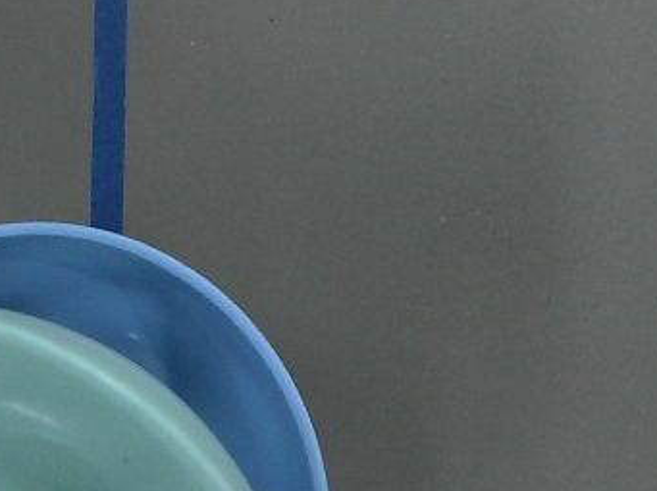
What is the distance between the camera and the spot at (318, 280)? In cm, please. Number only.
25.9

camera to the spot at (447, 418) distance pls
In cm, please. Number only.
25.8

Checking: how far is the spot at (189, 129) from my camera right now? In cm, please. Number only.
26.0

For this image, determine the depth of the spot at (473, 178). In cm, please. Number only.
25.9

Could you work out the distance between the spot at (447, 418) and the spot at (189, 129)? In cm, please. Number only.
11.1

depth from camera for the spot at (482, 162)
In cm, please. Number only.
25.9

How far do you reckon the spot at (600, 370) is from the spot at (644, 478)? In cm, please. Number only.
3.1

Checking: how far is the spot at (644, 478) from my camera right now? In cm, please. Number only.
25.7

